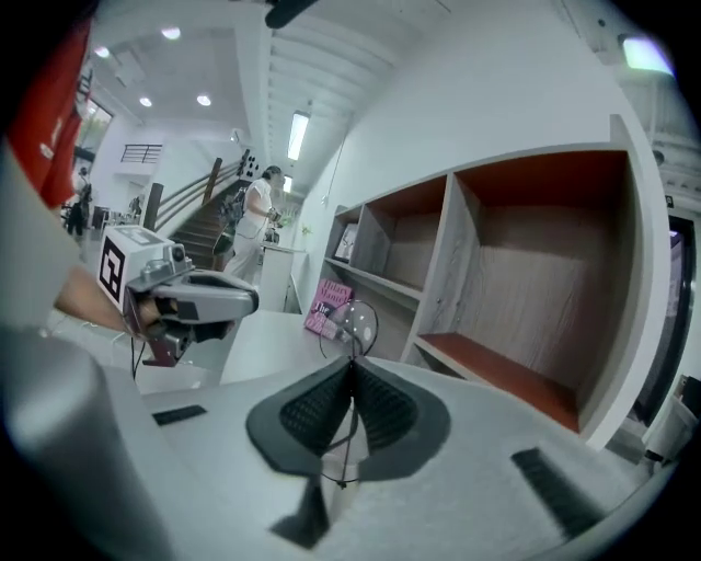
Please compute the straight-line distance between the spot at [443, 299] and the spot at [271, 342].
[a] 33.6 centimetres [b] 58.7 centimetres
b
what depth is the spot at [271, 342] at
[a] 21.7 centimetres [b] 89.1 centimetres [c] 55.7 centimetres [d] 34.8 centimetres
c
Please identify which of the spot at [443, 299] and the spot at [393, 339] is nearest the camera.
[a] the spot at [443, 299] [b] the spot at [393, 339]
a
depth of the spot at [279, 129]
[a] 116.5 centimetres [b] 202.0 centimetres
b
